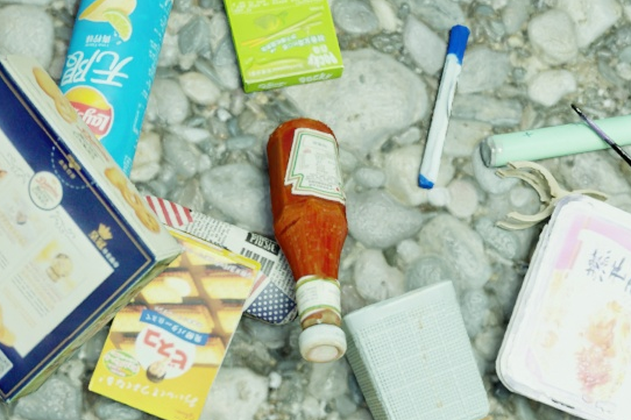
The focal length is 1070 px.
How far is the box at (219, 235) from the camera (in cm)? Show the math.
Opposite edges: (161, 198), (279, 324)
Physical span ≈ 13.8 cm
Span in the image = √((279 − 161)² + (324 − 198)²) = 173 px
Distance = focal length × physical span / span in the image = 1070 × 13.8 / 173 = 85.4 cm
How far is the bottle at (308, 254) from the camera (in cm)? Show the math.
Opposite edges: (298, 119), (325, 363)
Physical span ≈ 18.9 cm
Span in the image = √((325 − 298)² + (363 − 119)²) = 245 px
Distance = focal length × physical span / span in the image = 1070 × 18.9 / 245 = 82.5 cm
